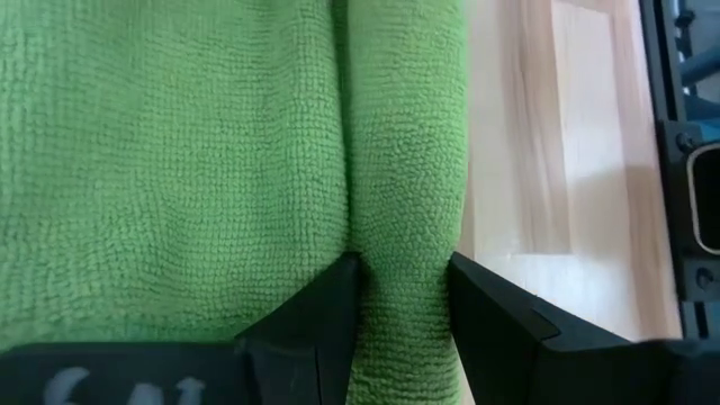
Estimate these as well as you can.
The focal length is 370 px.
**Question:** how far away is the towel at (406, 253) from the camera in this shot
A rough figure will do.
**Answer:** 10 centimetres

**Question:** Determine whether the point at (611, 308) is positioned at a distance of less than 20 centimetres from the camera. True or false?
**Answer:** True

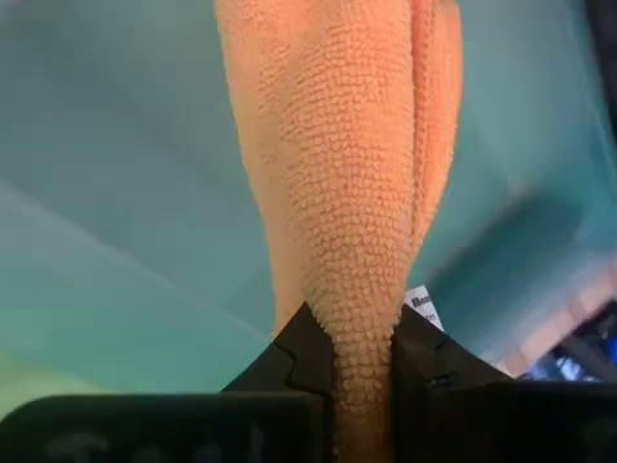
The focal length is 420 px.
**Question:** how far away is the rolled orange towel at (345, 169) from the camera in this shot
A rough figure will do.
**Answer:** 9 centimetres

**Question:** Determine whether the point at (483, 323) is positioned at a distance of less than 10 centimetres from the camera. True or false?
**Answer:** False

